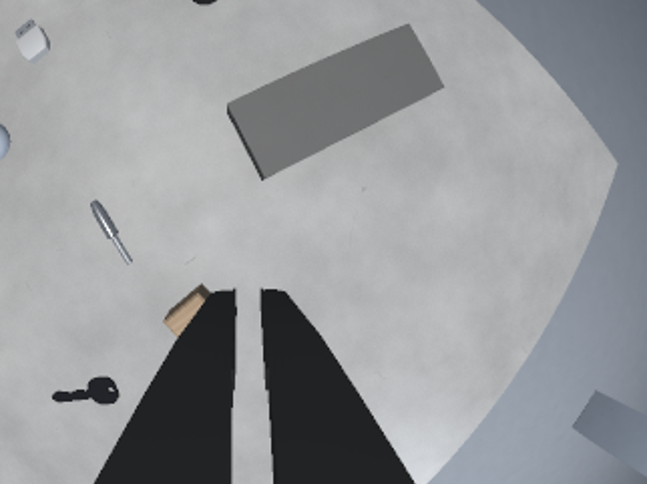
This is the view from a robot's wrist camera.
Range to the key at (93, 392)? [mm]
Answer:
Roughly 198 mm.
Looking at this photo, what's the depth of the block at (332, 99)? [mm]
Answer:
The block at (332, 99) sits about 188 mm away.
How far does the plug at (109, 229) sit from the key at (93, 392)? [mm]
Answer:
106 mm or so.
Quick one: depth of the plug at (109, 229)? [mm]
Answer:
About 186 mm from the camera.
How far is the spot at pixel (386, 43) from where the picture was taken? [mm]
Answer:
Roughly 192 mm from the viewpoint.
